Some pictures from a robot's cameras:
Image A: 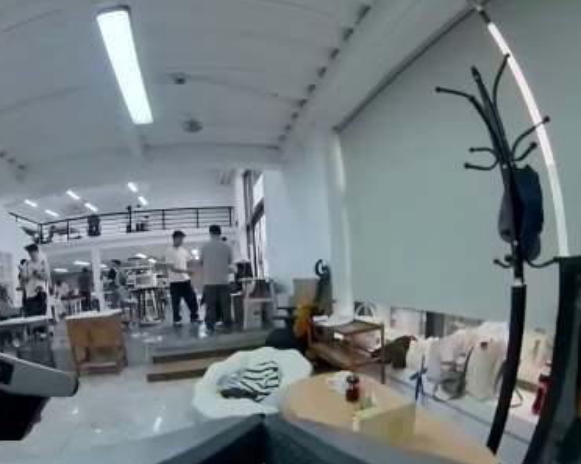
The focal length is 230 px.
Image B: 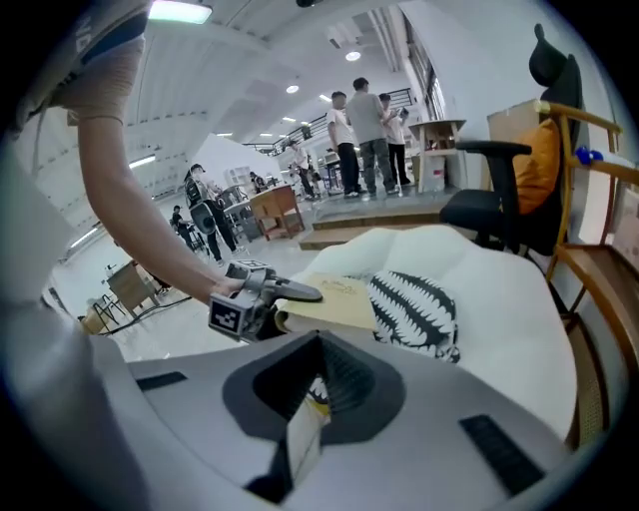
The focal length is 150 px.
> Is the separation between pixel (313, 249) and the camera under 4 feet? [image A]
no
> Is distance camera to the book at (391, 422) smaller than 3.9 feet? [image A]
yes
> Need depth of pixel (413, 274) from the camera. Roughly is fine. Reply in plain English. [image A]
Somewhere near 5 feet.
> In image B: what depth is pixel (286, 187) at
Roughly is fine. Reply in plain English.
7 feet or so.
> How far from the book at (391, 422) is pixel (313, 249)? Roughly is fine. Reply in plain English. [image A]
Looks like 7 feet.
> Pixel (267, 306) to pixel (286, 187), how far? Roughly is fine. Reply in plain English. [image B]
Roughly 7 feet.
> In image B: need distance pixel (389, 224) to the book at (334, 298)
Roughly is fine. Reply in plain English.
Around 4 feet.
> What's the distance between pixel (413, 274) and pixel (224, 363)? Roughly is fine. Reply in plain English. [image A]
approx 5 feet
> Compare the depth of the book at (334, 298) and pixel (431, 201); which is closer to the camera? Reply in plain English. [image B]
The book at (334, 298), it seems.
